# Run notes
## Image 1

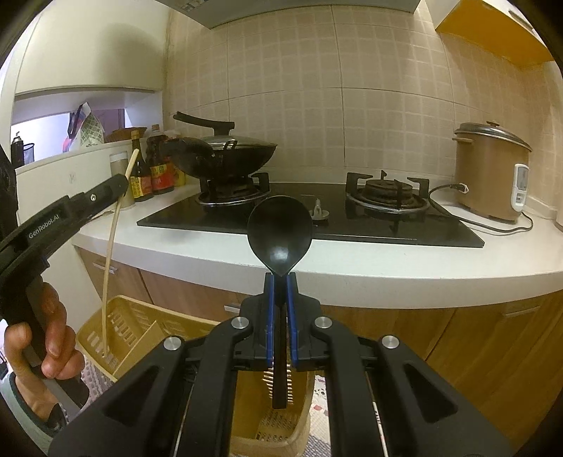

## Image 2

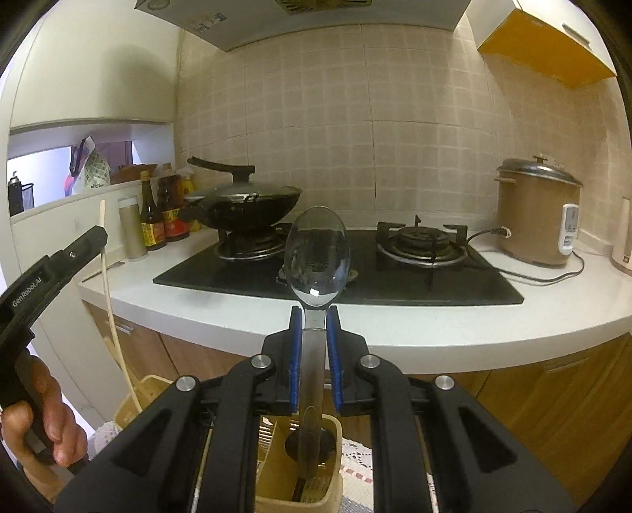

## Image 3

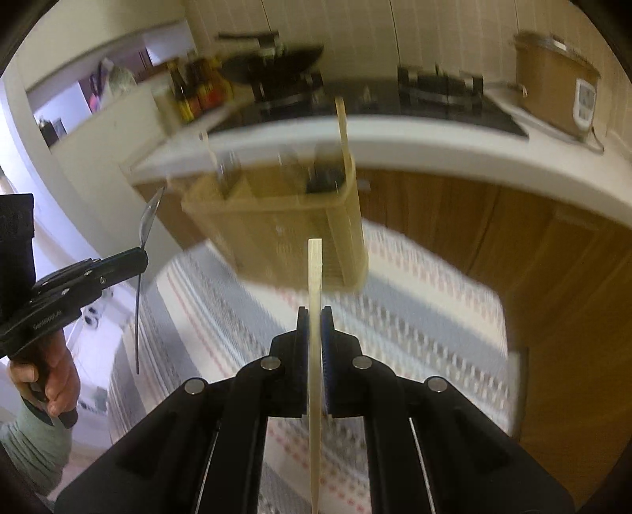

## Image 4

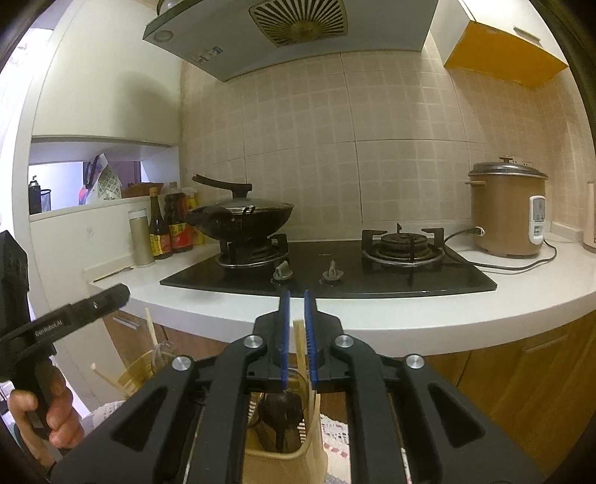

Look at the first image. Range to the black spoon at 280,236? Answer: It's 128 mm away.
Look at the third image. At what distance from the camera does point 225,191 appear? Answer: 280 mm.
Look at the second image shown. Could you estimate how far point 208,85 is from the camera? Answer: 764 mm from the camera.
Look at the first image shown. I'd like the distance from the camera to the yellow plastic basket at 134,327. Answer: That's 163 mm.
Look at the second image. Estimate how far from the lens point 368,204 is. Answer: It's roughly 812 mm from the lens.
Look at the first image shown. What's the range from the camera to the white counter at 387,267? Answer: About 245 mm from the camera.
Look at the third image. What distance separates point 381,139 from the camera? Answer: 320 mm from the camera.
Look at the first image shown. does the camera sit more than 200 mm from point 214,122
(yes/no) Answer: yes
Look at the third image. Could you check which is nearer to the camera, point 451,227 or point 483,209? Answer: Point 483,209 is closer to the camera.
